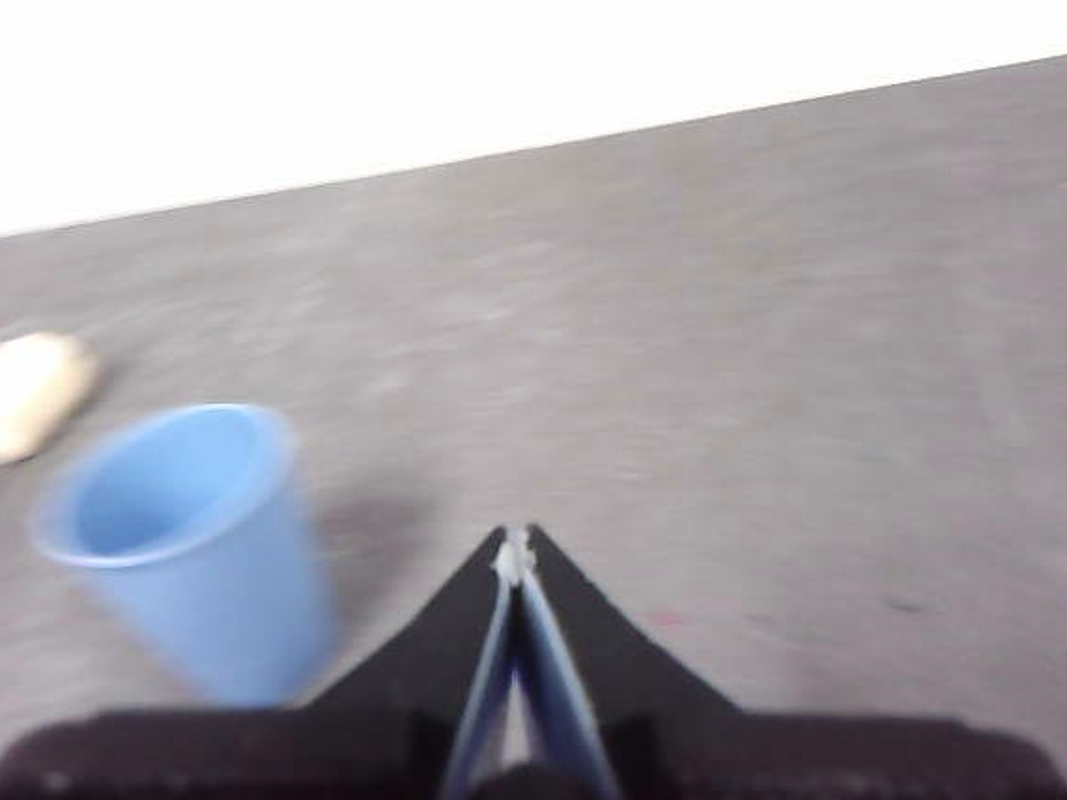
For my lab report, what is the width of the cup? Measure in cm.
Around 8.3 cm across.
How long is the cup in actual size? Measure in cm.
I'd put the cup at 12.0 cm.
